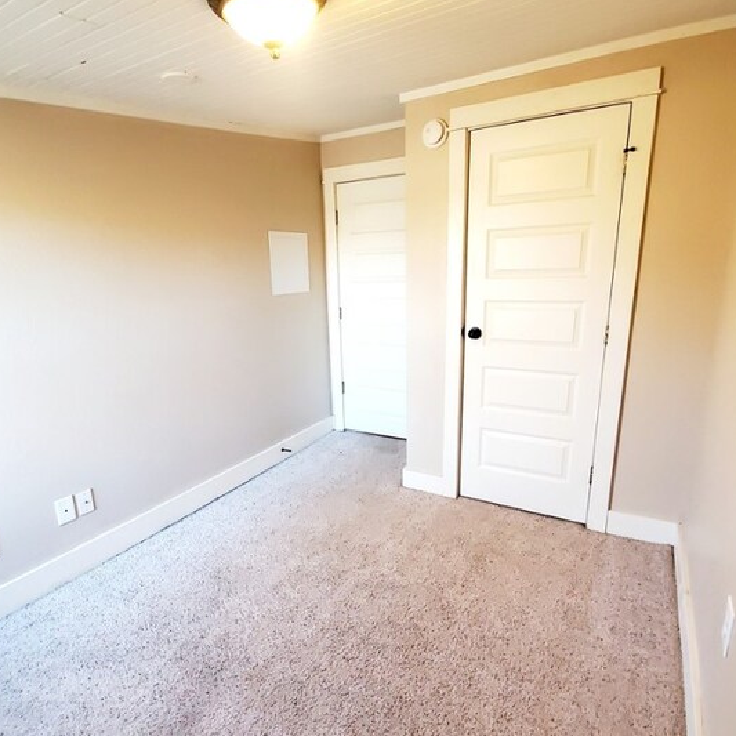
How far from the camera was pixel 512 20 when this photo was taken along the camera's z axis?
1.71 m

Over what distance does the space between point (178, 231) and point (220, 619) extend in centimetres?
195

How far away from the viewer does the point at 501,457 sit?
2632 mm

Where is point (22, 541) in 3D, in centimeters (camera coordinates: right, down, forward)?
(-152, 77, 201)

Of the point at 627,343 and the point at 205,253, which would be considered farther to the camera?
the point at 205,253

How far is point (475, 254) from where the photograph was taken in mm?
2463

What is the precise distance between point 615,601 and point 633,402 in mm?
892

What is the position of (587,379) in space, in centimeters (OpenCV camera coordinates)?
(108, 6, 233)

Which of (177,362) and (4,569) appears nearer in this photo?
(4,569)

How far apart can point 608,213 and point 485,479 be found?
4.93 ft

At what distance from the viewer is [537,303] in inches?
93.6

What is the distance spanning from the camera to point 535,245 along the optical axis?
2.32 m

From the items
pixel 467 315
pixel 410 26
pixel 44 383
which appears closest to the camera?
pixel 410 26

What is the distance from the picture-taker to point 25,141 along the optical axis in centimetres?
195

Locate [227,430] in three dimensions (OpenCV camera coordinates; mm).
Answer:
(-897, 399, 2953)

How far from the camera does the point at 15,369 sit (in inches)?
77.0

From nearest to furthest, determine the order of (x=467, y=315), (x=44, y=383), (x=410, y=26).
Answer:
(x=410, y=26) → (x=44, y=383) → (x=467, y=315)

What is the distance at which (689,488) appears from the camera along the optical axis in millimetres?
2164

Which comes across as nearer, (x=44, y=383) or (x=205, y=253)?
(x=44, y=383)

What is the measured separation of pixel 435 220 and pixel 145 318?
1.61m

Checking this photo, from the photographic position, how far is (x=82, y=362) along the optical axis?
2183 mm

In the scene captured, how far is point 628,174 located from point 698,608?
173 cm

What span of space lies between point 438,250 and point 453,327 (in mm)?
421
